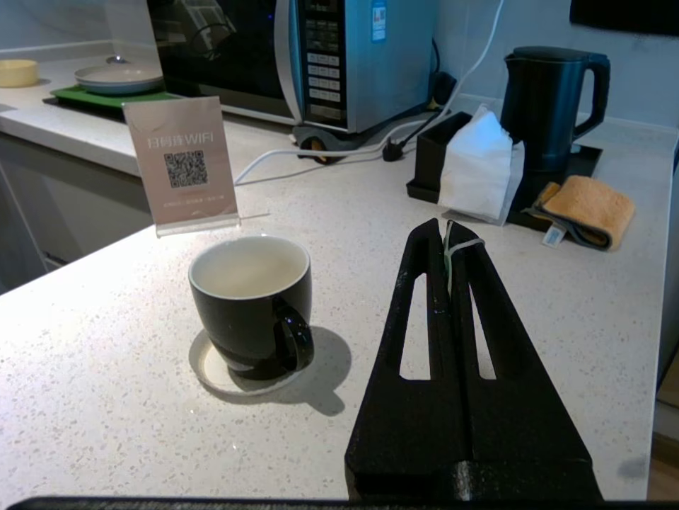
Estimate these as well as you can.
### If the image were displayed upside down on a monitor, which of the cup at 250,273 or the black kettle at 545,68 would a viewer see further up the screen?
The cup.

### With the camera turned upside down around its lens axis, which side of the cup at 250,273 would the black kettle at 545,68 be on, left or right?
Left.

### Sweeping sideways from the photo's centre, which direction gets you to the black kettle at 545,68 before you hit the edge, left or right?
Right.

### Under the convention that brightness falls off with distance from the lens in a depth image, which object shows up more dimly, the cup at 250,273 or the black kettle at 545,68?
The black kettle.

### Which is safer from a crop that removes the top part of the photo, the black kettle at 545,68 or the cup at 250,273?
The cup.

